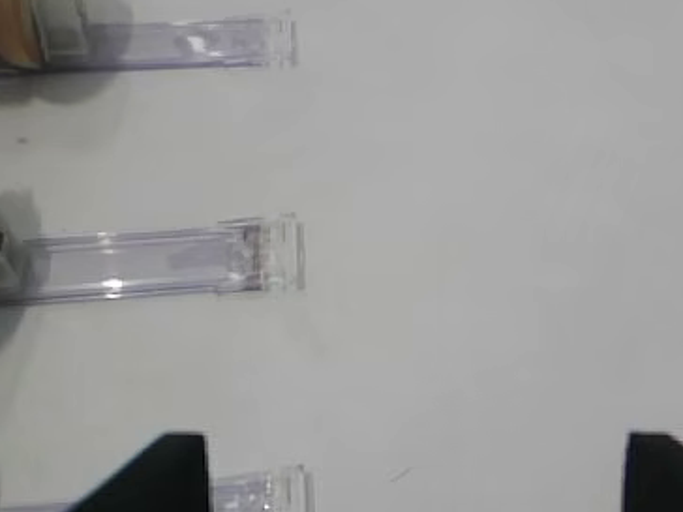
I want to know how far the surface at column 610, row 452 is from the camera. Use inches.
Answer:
approx. 13.7in
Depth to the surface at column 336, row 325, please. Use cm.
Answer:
approx. 39.0cm
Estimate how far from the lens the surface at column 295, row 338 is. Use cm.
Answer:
approx. 38.7cm
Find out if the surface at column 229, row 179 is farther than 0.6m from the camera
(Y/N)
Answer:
N
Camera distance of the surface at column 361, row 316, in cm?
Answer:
approx. 39.3cm
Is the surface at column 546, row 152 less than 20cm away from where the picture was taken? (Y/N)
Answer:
N
